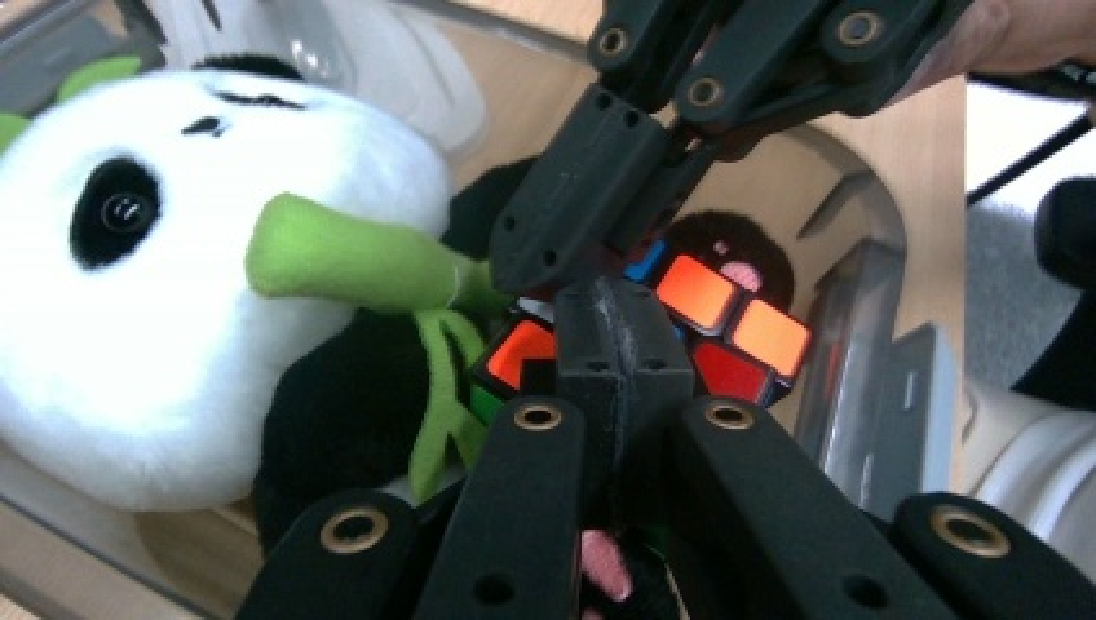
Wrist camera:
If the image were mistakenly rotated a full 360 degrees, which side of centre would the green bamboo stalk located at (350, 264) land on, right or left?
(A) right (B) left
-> (B) left
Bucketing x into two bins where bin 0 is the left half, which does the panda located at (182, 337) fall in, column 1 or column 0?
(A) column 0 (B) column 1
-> (A) column 0
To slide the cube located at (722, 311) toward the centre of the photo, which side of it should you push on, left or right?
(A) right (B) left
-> (A) right
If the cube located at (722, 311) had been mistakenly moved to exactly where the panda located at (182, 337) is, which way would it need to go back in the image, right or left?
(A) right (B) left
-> (A) right
